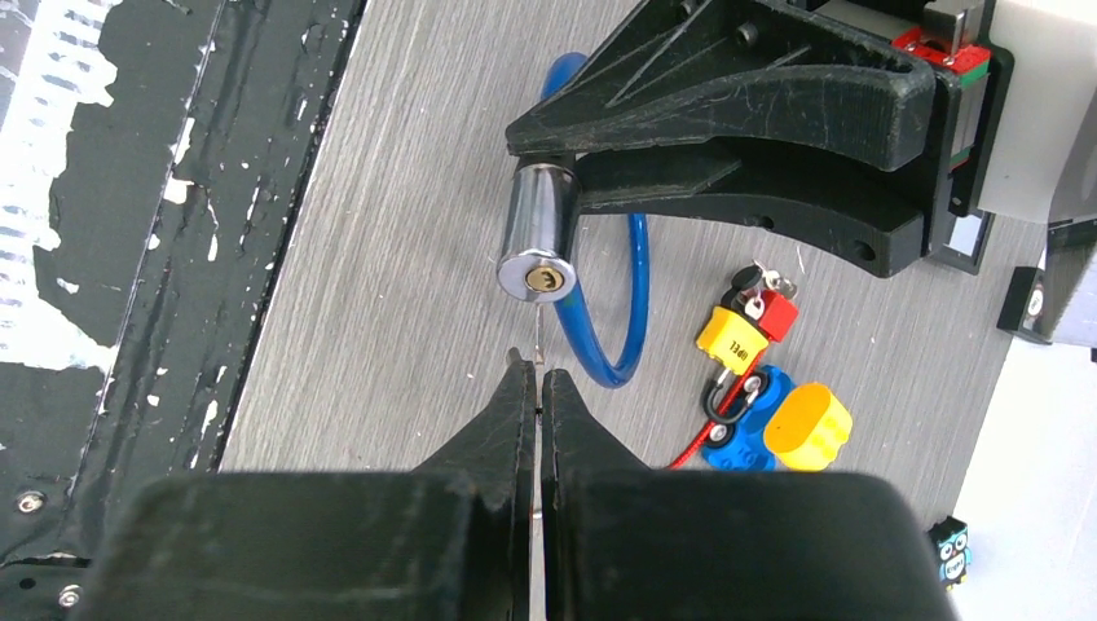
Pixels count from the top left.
If you measured the cylinder with a tape, what would you get along its longest side? Report lengths in inches. ~1.8in
Ignore everything else; how wide is the cylinder? Report lengths in inches. ~0.8in
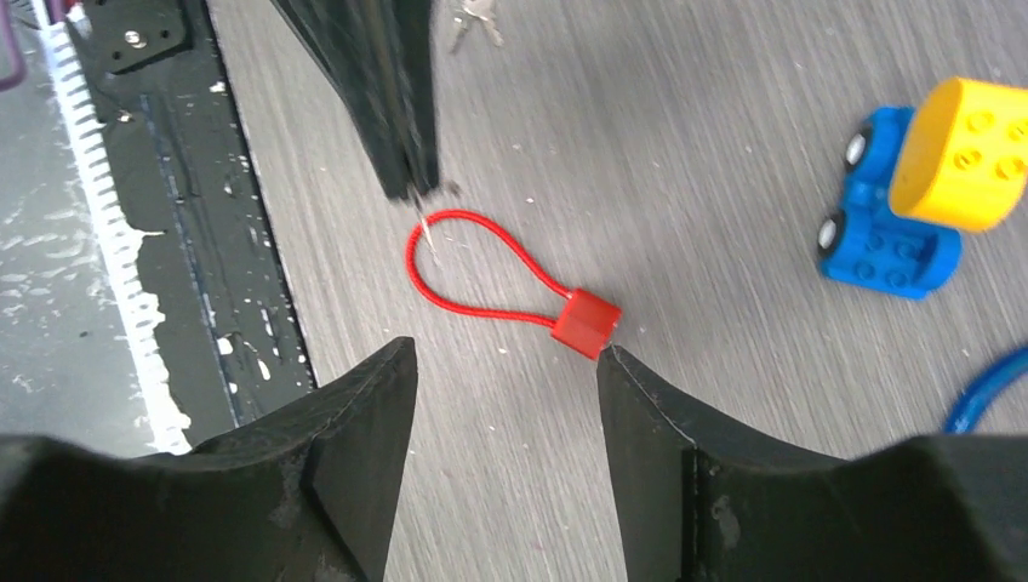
Ignore everything else; how wide is the red lock at pixel <587, 321>? Report lengths in inches. ~1.2in
